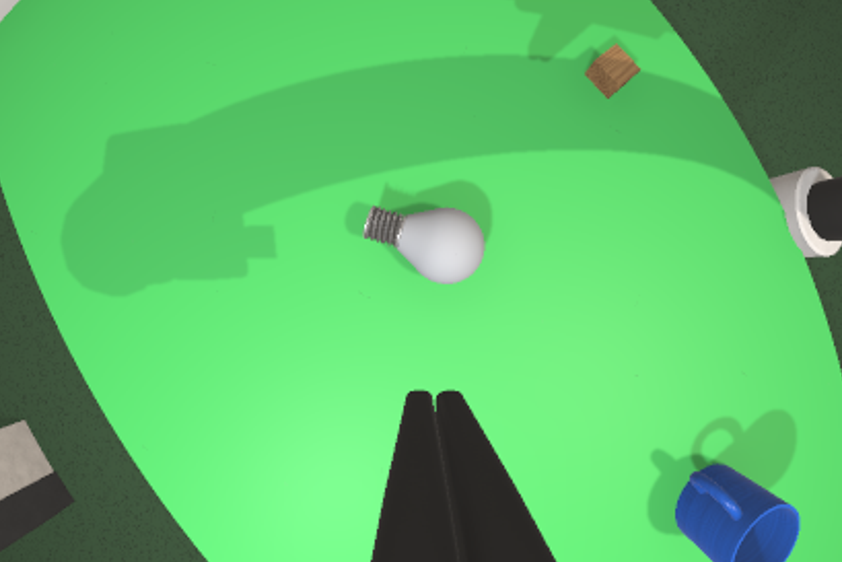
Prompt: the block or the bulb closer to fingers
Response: bulb

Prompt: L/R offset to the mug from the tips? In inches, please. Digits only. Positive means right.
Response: 10

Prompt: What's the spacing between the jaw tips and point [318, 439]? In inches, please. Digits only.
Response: 11

